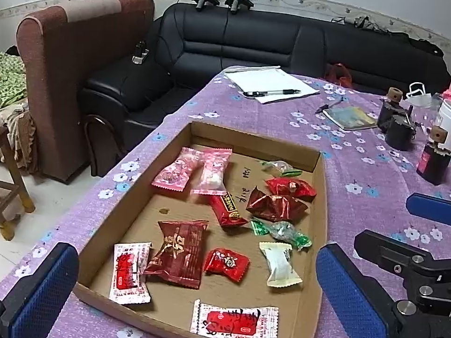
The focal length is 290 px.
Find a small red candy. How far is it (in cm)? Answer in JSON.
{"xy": [226, 263], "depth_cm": 25.4}
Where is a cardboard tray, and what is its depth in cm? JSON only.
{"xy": [319, 213], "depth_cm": 30.2}
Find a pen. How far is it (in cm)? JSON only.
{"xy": [271, 92], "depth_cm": 64.0}
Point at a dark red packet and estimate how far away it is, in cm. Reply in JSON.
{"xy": [179, 250], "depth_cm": 26.0}
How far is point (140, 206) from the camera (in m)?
0.325
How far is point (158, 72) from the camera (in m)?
1.554
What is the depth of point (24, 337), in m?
0.061
